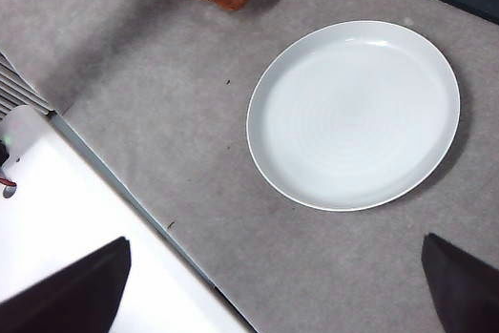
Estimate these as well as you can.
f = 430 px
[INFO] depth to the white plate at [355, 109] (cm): 39.0
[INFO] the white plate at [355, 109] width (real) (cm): 18.4
